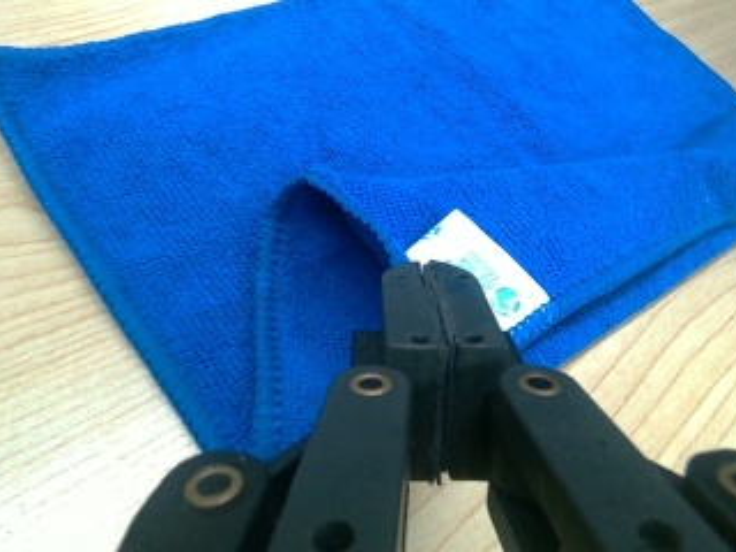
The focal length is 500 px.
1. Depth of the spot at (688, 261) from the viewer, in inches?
7.0 inches
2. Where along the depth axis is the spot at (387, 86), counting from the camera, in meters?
0.189 meters
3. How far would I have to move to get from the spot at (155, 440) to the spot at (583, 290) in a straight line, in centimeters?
11.5 centimeters
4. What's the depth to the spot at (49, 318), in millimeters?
122 millimeters
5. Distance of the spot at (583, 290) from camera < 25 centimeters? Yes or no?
Yes
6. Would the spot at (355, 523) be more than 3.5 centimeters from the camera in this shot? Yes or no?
Yes
